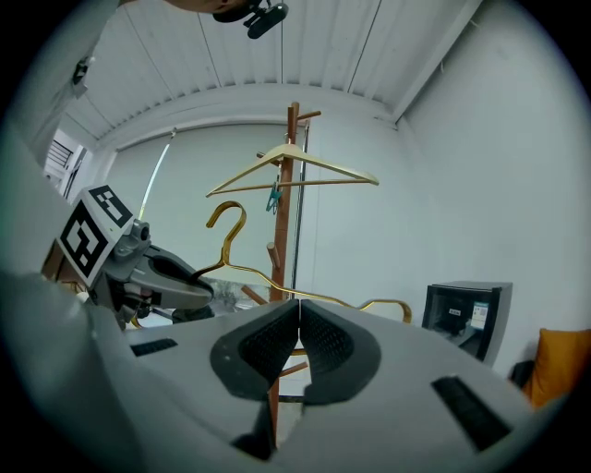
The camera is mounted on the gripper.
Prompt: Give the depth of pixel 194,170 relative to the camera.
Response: 46.4 inches

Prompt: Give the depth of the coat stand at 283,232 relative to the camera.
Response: 13.5 inches

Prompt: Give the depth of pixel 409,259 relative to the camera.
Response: 36.9 inches

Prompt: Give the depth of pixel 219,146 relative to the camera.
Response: 48.9 inches

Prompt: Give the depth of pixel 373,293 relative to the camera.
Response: 34.4 inches

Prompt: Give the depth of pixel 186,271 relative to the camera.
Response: 6.3 inches

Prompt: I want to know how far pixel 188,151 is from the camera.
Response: 48.0 inches

